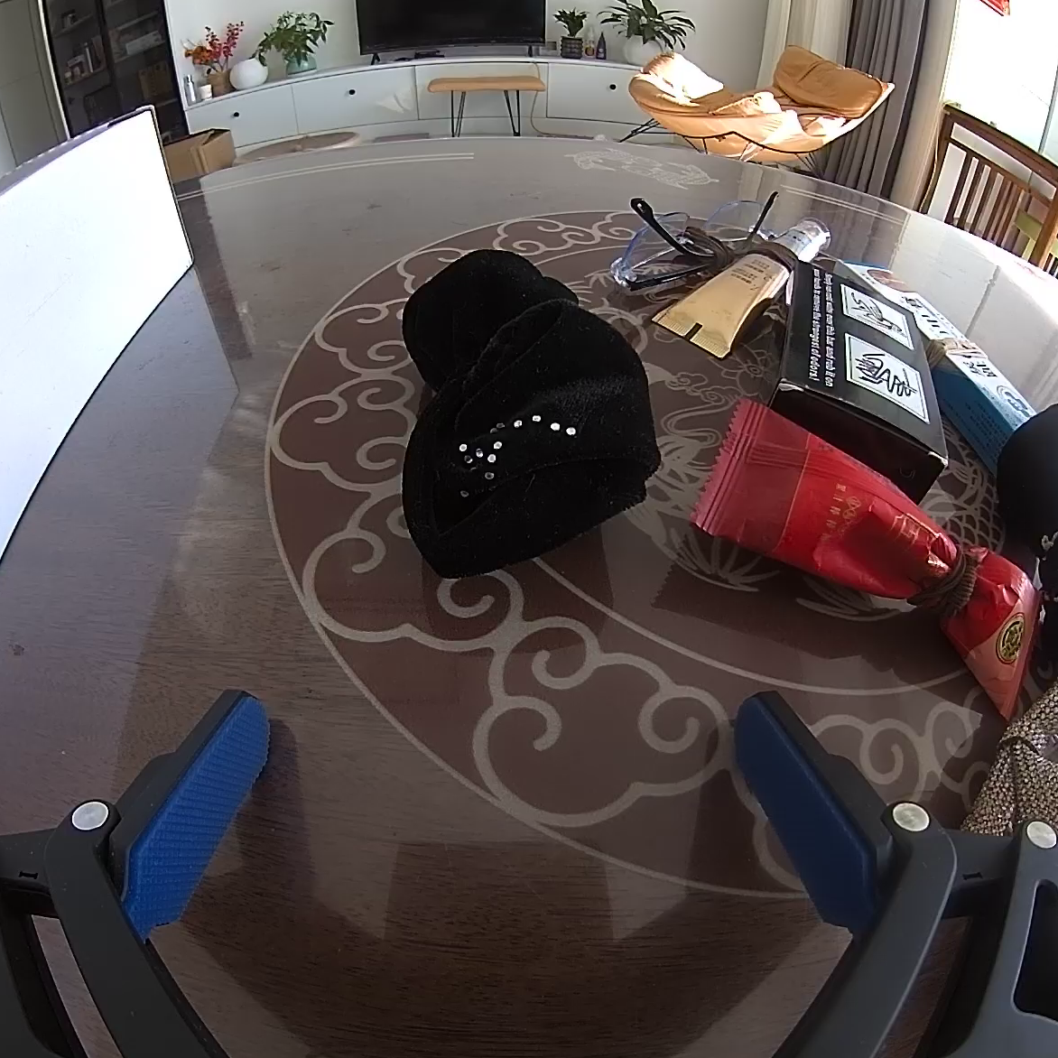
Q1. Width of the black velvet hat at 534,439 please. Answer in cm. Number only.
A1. 5.4

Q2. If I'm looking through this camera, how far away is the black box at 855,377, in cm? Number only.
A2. 13.9

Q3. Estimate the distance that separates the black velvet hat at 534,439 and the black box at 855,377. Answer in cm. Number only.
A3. 10.8

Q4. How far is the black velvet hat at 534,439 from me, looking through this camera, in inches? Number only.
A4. 4.5

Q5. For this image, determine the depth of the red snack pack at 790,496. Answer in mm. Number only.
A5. 121

